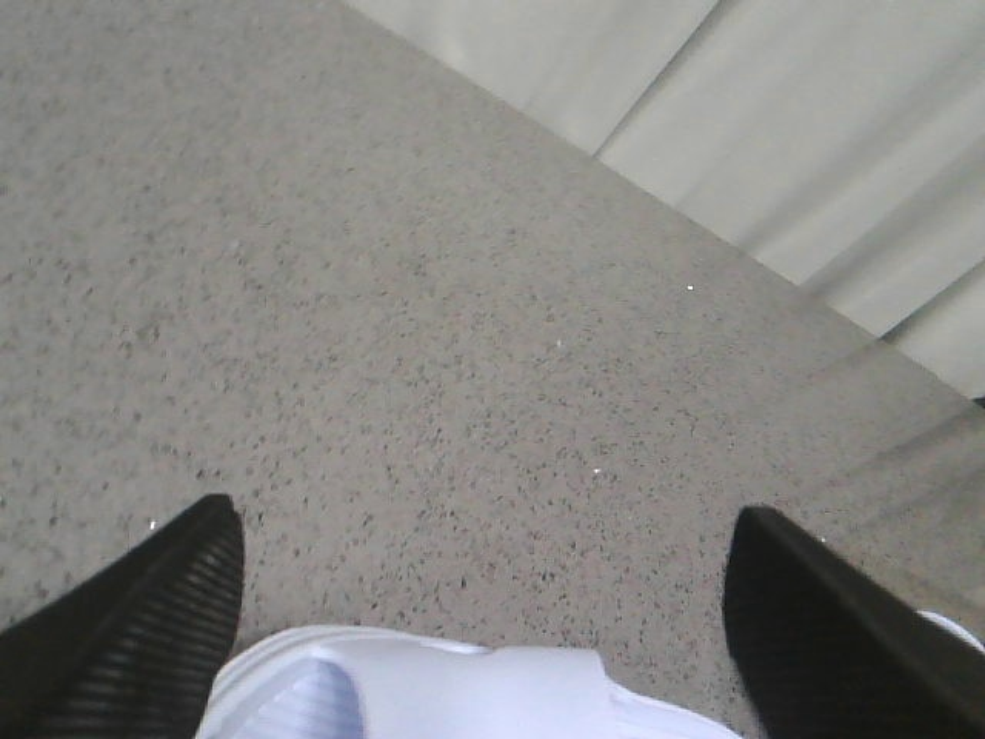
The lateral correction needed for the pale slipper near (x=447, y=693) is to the left.
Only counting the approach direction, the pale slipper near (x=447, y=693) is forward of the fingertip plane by 0.073 meters.
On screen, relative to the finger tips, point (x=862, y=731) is lower.
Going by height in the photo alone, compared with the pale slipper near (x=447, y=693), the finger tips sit higher.
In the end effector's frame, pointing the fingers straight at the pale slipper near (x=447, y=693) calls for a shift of 0.012 meters to the left and 0.101 meters down.
